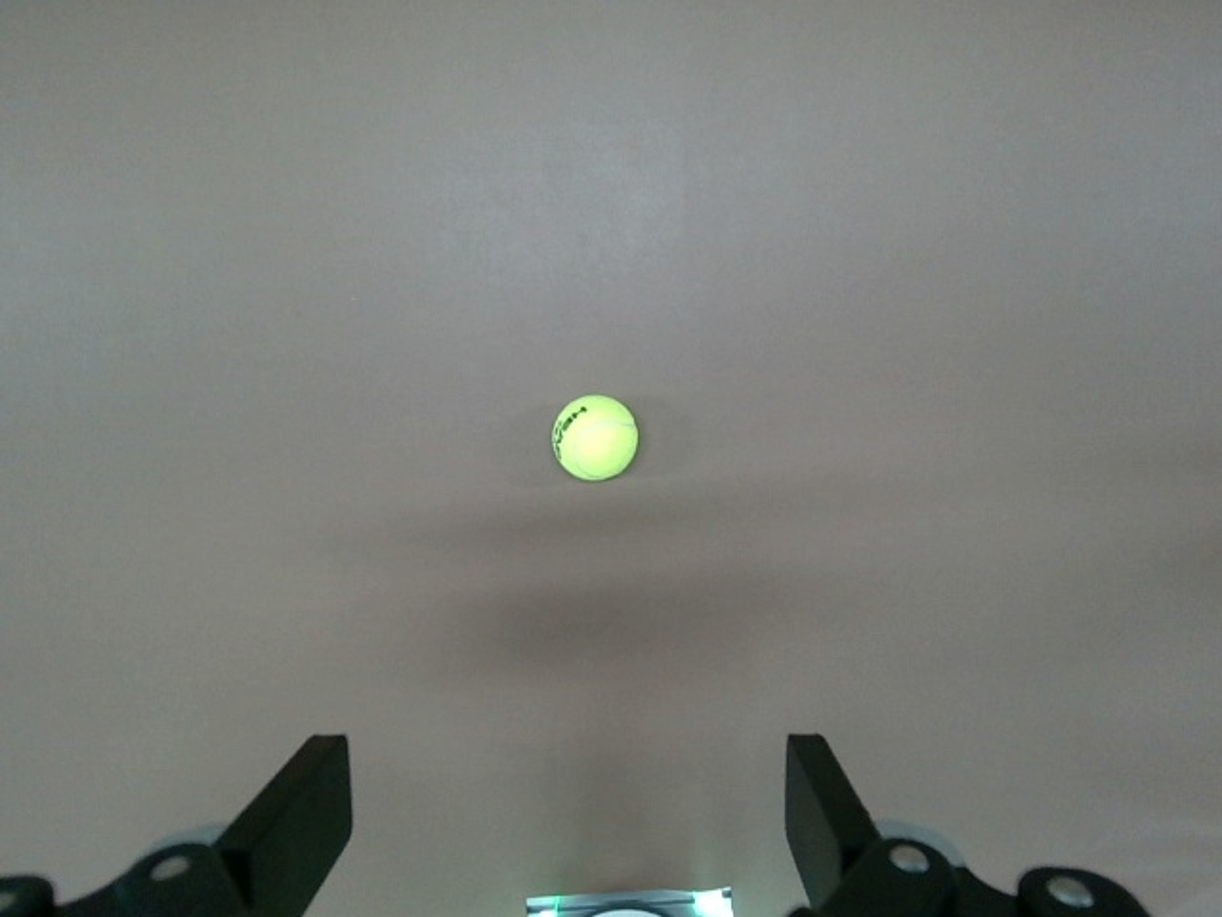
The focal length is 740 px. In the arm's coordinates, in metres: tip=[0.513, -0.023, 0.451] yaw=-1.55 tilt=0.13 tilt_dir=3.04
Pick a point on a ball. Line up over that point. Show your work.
Ball: pixel (596, 428)
Spot straight below the gripper: (611, 433)
Error right in the picture ≈ -0.011 m
Error up in the picture ≈ 0.003 m
Picture right, in the arm's axes = (cos(yaw), sin(yaw)) = (cos(-1.55), sin(-1.55)) = (0.021, -1.000)
Picture up, in the arm's axes = (-sin(yaw), cos(yaw)) = (1.000, 0.021)
Move = error right × picture right + error up × picture up = -0.011 × (0.021, -1.000) + 0.003 × (1.000, 0.021) = (0.003, 0.011) m
Target = tip + move = (0.513, -0.023) + (0.003, 0.011) = (0.516, -0.012) m
Length of the move = √(0.003² + 0.011²) = 0.011 m
Lined up before moving (within 0.02 m)? 0.011 < 0.02, so yes
